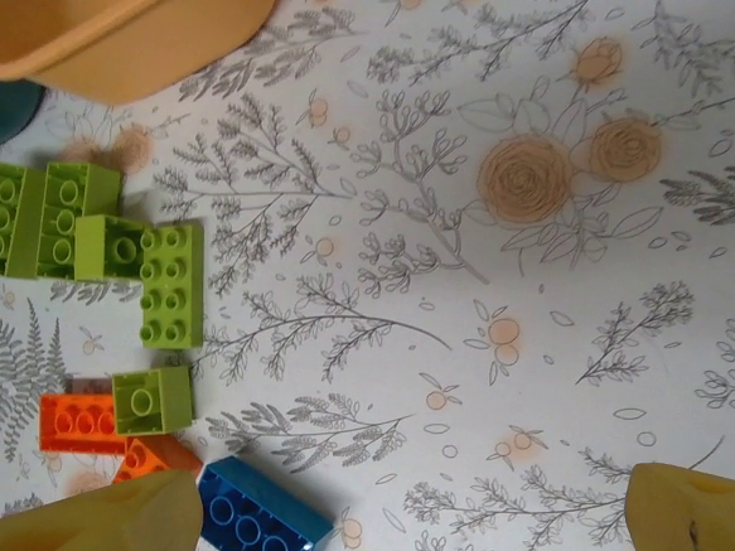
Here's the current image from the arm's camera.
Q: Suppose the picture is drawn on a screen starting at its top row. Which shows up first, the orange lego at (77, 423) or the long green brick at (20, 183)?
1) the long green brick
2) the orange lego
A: 1) the long green brick
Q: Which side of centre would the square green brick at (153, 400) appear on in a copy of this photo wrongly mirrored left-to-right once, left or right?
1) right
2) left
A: 1) right
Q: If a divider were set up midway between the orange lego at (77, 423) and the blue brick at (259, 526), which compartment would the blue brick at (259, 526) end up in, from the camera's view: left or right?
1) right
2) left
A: 1) right
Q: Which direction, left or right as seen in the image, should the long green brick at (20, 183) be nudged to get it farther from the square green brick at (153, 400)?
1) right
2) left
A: 2) left
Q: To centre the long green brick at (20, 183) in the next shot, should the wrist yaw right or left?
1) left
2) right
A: 1) left
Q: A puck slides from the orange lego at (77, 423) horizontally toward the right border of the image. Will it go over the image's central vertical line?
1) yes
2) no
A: 1) yes
